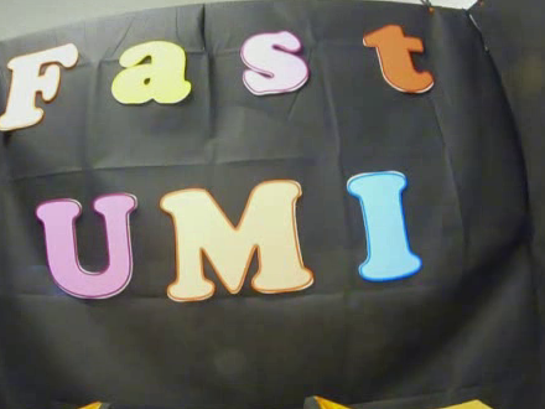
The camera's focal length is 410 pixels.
Tell me the distance between the camera and point column 290, row 405.
0.883 m
What's the camera depth reading for point column 335, row 260?
0.951 m
For this image, determine the depth of point column 129, row 83.
1.080 m
How far are point column 169, row 224 and point column 453, row 172 from each other?
0.754 m
Which one's further back, point column 435, row 88 or point column 62, row 252?
point column 435, row 88
Give the 3D distance separating point column 62, row 252 and point column 129, row 83.
0.572 m
Give the depth of point column 453, row 172 relative to the camera.
1.018 m
What depth does the camera see point column 169, row 224 at?
0.960 m
